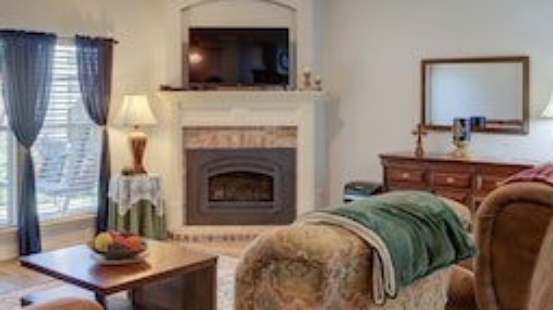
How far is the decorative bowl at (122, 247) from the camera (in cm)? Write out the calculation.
Edges: (88, 243), (146, 252)
Real size ≈ 34.3 cm
Size in the image = √((146 − 88)² + (252 − 243)²) = 59 px
Focal length ≈ 620 px
Depth = focal length × real size / size in the image = 620 × 34.3 / 59 = 360.4 cm
